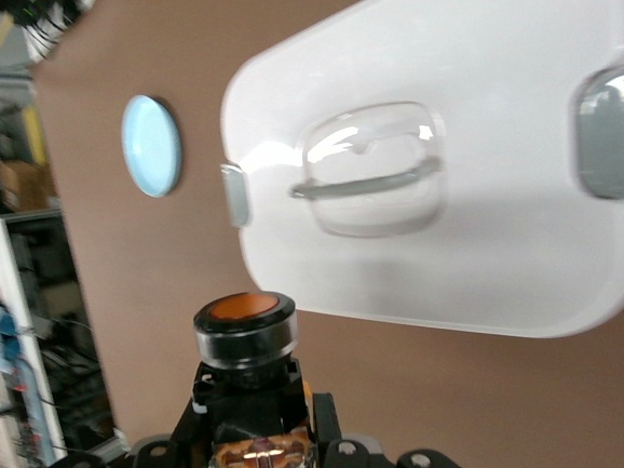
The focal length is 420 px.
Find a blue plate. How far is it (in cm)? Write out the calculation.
Location: (151, 145)
Edge pixels: (151, 98), (151, 196)
Size in pixels = 196 − 98 = 98 px
True size ≈ 18.5 cm
Distance from the camera = focal length × true size / size in pixels = 420 × 18.5 / 98 = 79.3 cm
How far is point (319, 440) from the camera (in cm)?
12.4
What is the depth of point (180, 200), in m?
0.792
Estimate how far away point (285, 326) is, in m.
0.136
